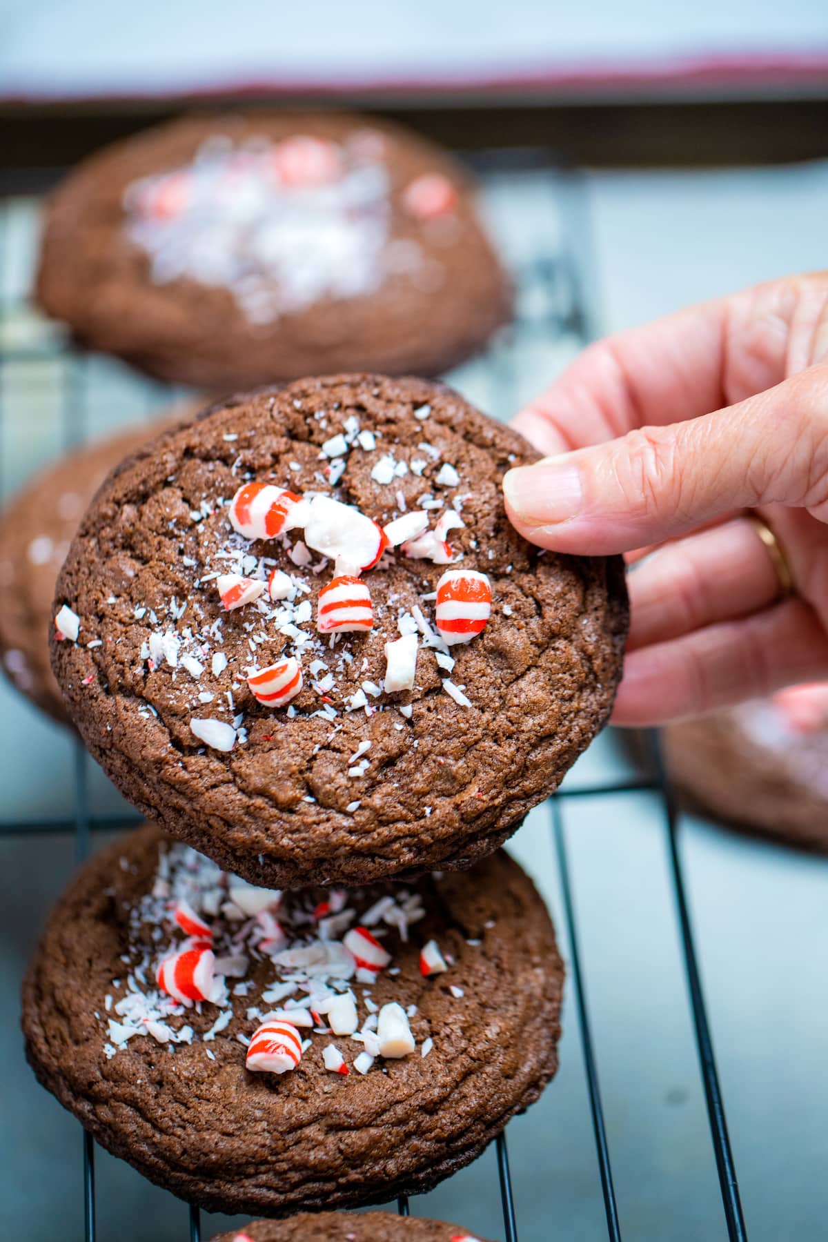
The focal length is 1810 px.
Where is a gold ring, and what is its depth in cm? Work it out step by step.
Position in the image: (775, 557)
Edges: (753, 515), (791, 594)
Size in pixels = sqrt((791 - 753)^2 + (594 - 515)^2) = 88 px
Physical size: about 1.5 cm
Depth = focal length * physical size / size in pixels = 1810 * 1.5 / 88 = 30.9 cm
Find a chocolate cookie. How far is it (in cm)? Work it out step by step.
Position in the image: (355, 695)
Edges: (57, 590), (613, 684)
Size in pixels = sqrt((613 - 57)^2 + (684 - 590)^2) = 564 px
Physical size: about 7.6 cm
Depth = focal length * physical size / size in pixels = 1810 * 7.6 / 564 = 24.4 cm
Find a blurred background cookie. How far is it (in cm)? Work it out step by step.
Position in the image: (272, 250)
Edges: (45, 242), (495, 261)
Size in pixels = sqrt((495 - 45)^2 + (261 - 242)^2) = 450 px
Physical size: about 9.3 cm
Depth = focal length * physical size / size in pixels = 1810 * 9.3 / 450 = 37.4 cm
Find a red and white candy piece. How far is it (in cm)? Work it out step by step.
Position in the image: (343, 534)
Edges: (307, 508), (377, 559)
Size in pixels = sqrt((377 - 307)^2 + (559 - 508)^2) = 87 px
Physical size: about 1.2 cm
Depth = focal length * physical size / size in pixels = 1810 * 1.2 / 87 = 25.0 cm
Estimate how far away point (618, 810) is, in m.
0.359
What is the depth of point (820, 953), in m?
0.343
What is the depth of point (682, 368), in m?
0.293
